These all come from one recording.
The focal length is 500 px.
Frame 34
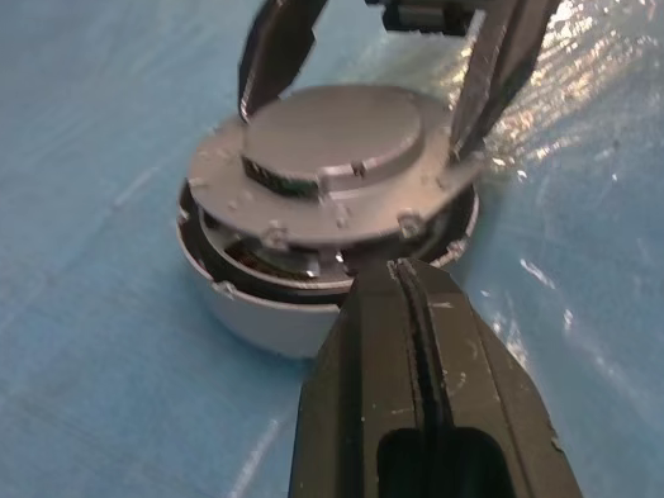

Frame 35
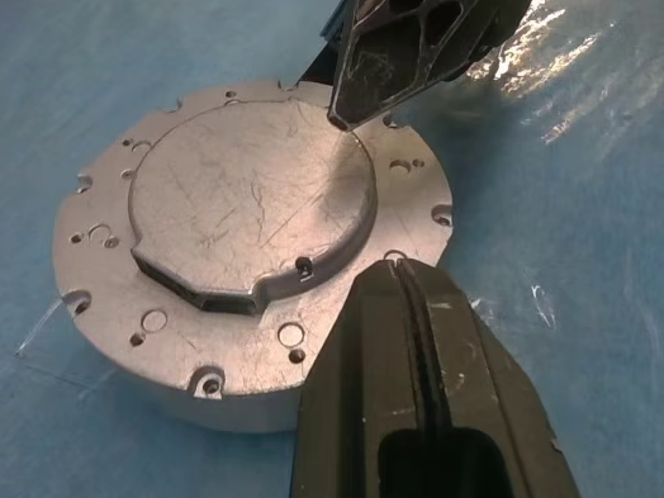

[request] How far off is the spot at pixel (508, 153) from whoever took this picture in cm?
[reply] 17.9 cm
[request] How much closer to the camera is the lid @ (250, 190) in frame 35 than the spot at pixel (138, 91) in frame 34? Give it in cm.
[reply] 14.3 cm
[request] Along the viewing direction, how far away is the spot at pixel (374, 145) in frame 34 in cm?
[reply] 14.5 cm
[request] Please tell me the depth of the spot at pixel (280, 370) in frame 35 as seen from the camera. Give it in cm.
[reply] 11.3 cm
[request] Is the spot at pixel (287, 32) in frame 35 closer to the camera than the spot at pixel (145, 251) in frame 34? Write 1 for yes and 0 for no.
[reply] 0
